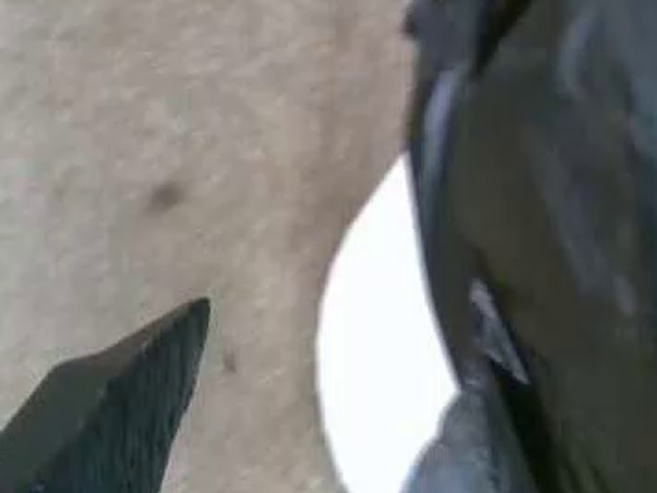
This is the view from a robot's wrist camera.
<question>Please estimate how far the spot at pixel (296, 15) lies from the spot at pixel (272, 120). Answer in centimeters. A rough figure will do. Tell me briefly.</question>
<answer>6 cm or so.</answer>
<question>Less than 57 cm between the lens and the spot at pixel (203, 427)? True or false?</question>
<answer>true</answer>
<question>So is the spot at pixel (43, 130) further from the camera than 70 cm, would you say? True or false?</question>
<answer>false</answer>
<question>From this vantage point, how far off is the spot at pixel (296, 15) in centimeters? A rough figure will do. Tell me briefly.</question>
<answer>It's about 42 cm away.</answer>
